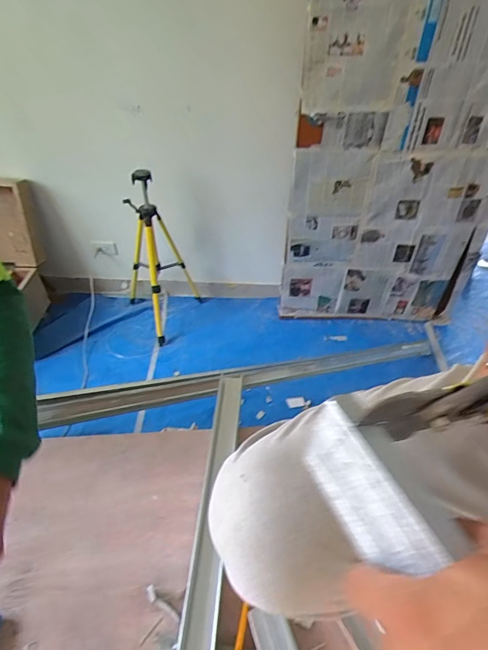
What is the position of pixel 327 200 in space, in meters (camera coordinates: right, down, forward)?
(0.350, -0.522, 1.627)

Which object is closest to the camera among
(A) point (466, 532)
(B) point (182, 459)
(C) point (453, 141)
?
(A) point (466, 532)

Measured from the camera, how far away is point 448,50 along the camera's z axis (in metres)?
1.259

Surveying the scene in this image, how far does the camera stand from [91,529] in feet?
2.113

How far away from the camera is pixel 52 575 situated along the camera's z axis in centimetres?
59.8

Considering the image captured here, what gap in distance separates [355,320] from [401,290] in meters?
0.277

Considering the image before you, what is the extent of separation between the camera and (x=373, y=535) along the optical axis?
0.196 m

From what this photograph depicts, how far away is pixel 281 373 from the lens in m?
1.298

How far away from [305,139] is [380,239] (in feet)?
1.956

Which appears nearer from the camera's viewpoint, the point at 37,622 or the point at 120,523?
the point at 37,622

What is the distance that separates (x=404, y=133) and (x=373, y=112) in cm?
15.2

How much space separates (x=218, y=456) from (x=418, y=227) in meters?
1.452

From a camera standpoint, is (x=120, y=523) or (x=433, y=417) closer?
(x=433, y=417)

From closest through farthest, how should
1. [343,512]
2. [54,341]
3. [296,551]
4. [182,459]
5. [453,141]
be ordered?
[343,512], [296,551], [182,459], [453,141], [54,341]

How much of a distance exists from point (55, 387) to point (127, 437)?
1.172m

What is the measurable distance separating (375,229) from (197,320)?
0.994 metres

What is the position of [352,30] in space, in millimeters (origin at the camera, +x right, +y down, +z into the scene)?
(339, -916, 1212)

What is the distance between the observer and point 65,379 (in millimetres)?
1799

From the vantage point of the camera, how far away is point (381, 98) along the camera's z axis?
1.350m

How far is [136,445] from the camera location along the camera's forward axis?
2.487ft

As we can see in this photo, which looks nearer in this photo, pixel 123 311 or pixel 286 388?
pixel 286 388

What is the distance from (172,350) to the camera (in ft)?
6.331

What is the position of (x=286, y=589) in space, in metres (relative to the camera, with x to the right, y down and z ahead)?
(0.027, 0.167, 0.246)
